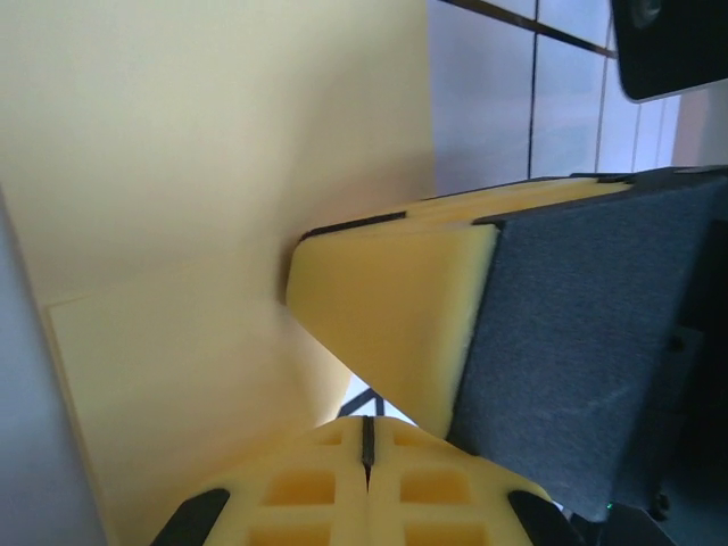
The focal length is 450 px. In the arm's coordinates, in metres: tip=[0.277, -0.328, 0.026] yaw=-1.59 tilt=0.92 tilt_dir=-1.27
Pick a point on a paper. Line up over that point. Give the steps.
Paper: pixel (216, 171)
Spot straight below the gripper: (313, 414)
Gap right in the picture ~ -0.022 m
Gap up in the picture ~ 0.055 m
Picture right, in the arm's axes = (cos(yaw), sin(yaw)) = (cos(-1.59), sin(-1.59)) = (-0.019, -1.000)
Picture up, in the arm's axes = (-sin(yaw), cos(yaw)) = (1.000, -0.019)
Move = gap right * picture right + gap up * picture up = -0.022 * (-0.019, -1.000) + 0.055 * (1.000, -0.019) = (0.055, 0.021) m
Target = tip + move = (0.277, -0.328) + (0.055, 0.021) = (0.332, -0.307) m
Distance to move = sqrt(0.055**2 + 0.021**2) = 0.059 m
Lined up to begin with (within 0.02 m)? 0.059 >= 0.02, so no
